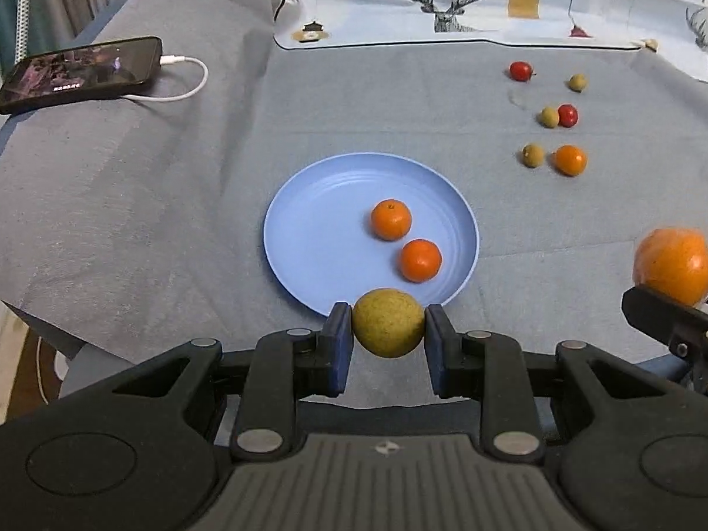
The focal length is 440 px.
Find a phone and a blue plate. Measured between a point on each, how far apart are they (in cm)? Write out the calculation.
Phone: at (79, 73), depth ≈ 29.4 cm
Blue plate: at (315, 239), depth ≈ 40.6 cm
Gap across the image ≈ 24.5 cm
Depth gap = 40.6 - 29.4 = 11.2 cm
Distance = √(gap across the image² + depth gap²) = √(24.5² + 11.2²) = 26.9 cm
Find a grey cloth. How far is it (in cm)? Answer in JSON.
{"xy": [168, 197], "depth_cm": 32.0}
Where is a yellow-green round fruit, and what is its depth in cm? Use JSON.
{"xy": [389, 322], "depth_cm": 12.8}
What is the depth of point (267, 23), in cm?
52.8
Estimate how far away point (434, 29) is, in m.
0.697
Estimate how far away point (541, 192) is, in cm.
47.9
